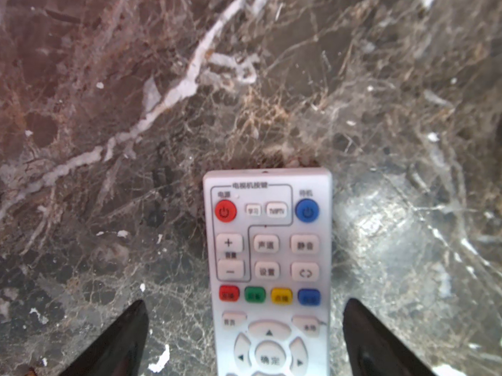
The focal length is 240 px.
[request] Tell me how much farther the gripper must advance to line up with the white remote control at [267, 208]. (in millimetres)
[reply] 14mm
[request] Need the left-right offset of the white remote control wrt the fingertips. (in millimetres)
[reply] 10mm right
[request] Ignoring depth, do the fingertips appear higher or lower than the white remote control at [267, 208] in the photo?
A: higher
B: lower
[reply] B
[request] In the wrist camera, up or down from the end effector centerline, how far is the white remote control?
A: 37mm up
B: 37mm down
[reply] A
